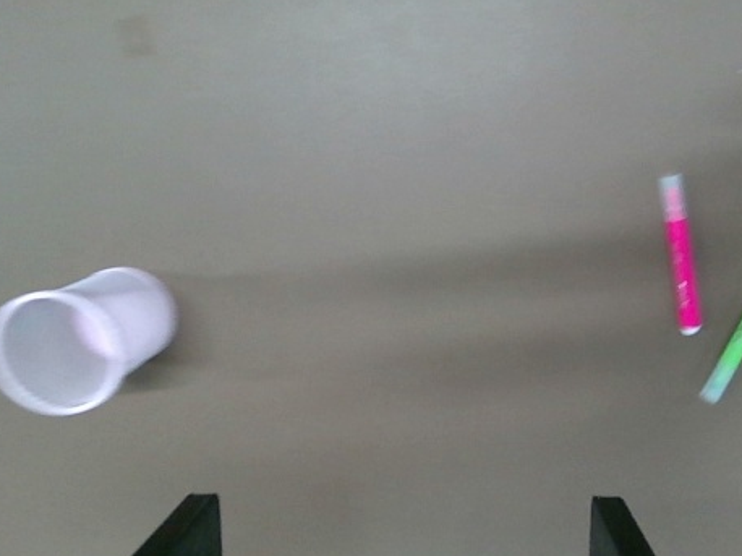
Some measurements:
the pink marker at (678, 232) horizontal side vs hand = right
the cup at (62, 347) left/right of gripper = left
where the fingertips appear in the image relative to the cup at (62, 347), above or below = below
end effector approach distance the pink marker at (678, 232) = 345 millimeters
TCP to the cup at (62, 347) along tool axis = 332 millimeters
